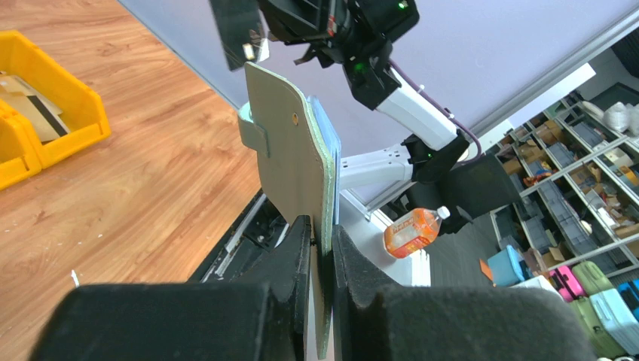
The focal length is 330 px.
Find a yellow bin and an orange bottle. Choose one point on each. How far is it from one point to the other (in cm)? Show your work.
Yellow bin: pixel (25, 62), depth ≈ 48.1 cm
Orange bottle: pixel (411, 233), depth ≈ 89.4 cm
Offset in the image plane ≈ 75.7 cm
Depth offset = 89.4 - 48.1 = 41.3 cm
Distance = √(offset in the image plane² + depth offset²) = √(75.7² + 41.3²) = 86.2 cm
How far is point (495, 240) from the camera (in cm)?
467.1
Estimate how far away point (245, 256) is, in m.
0.609
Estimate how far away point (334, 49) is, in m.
0.404
